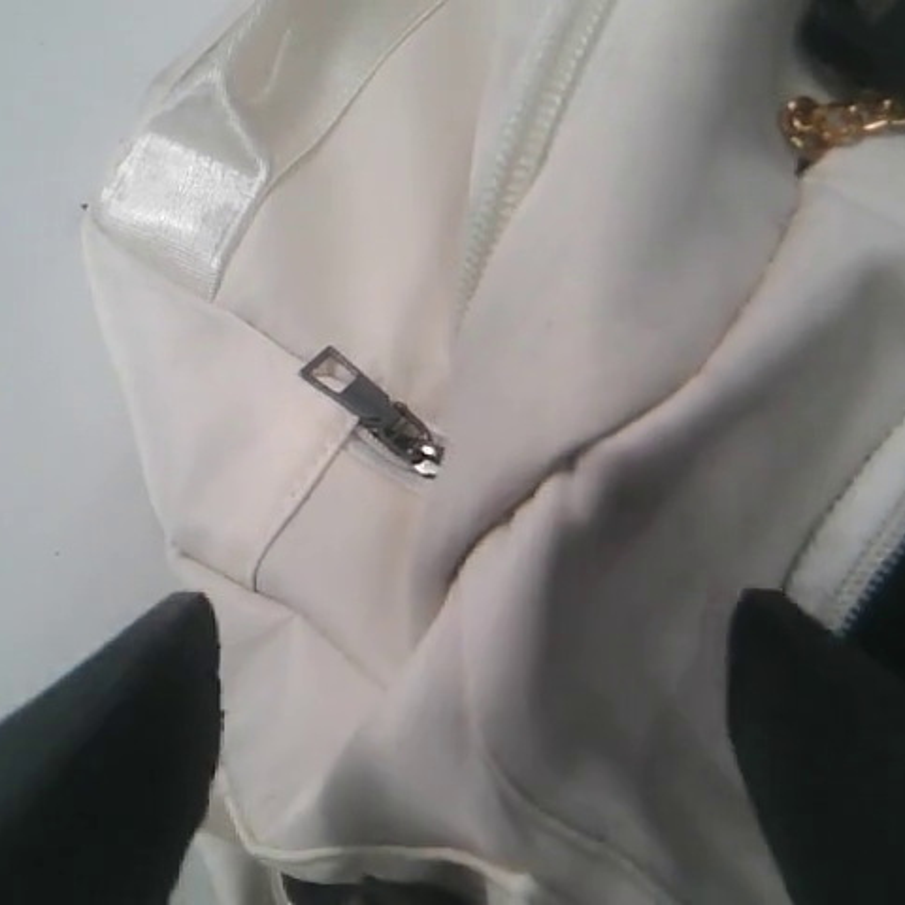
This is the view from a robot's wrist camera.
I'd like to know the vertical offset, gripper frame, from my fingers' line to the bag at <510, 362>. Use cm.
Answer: For the arm to point straight at the bag at <510, 362>, its up/down shift in the gripper's own frame is 3.3 cm up.
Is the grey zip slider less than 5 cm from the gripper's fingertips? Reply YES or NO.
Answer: NO
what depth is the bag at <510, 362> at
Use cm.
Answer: Measured from the camera, the bag at <510, 362> is 12.8 cm away.
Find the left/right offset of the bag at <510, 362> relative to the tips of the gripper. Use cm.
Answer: Measured left/right from the fingertips, the bag at <510, 362> sits 0.5 cm right.
